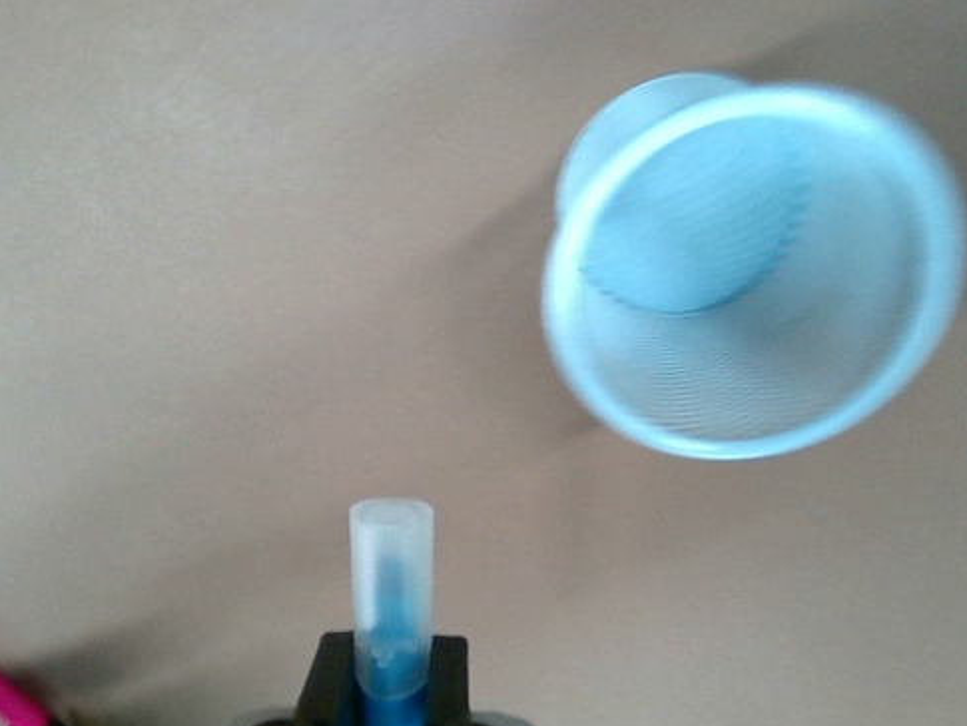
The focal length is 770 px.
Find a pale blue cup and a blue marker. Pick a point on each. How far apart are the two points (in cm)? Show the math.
Pale blue cup: at (754, 290), depth ≈ 26.1 cm
Blue marker: at (393, 559), depth ≈ 14.3 cm
Offset in the image plane ≈ 13.2 cm
Depth offset = 26.1 − 14.3 = 11.8 cm
Straight-line distance = √(offset in the image plane² + depth offset²) = √(13.2² + 11.8²) = 17.7 cm
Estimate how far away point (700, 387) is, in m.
0.227
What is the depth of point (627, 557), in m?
0.334
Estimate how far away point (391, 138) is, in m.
0.265
